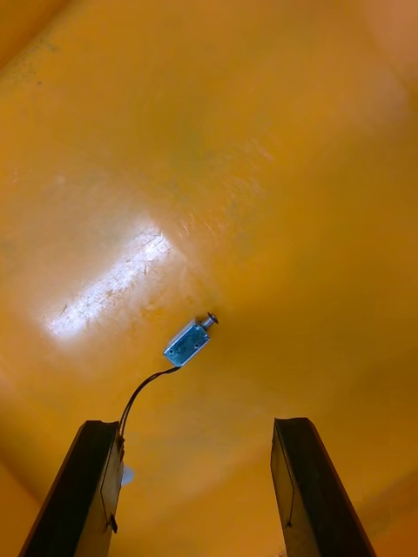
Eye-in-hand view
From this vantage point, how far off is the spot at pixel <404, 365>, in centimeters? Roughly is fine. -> ~16 centimeters.
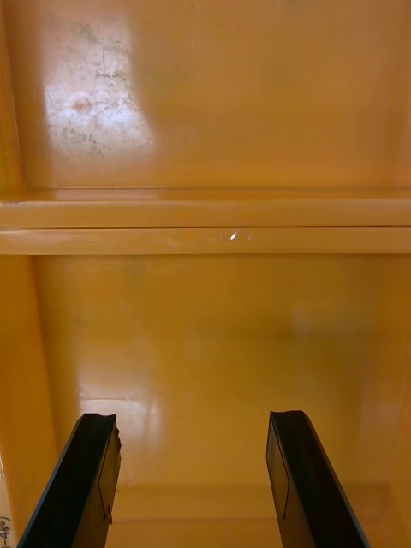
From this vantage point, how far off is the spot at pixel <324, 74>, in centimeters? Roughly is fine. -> ~22 centimeters.
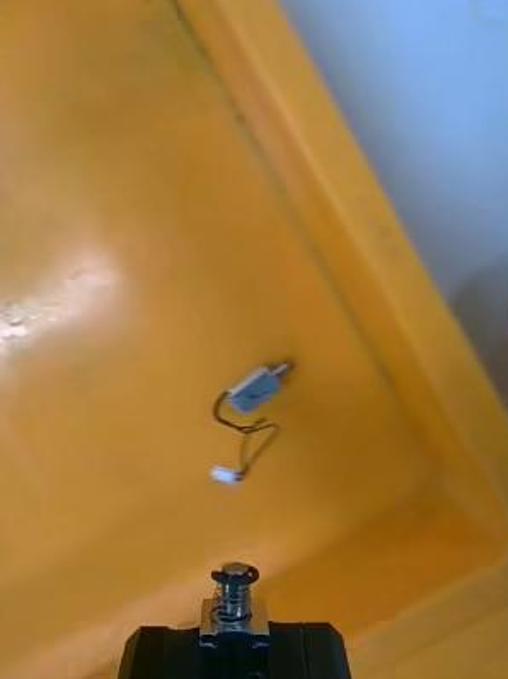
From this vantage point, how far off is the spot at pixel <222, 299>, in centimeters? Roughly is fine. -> ~28 centimeters.
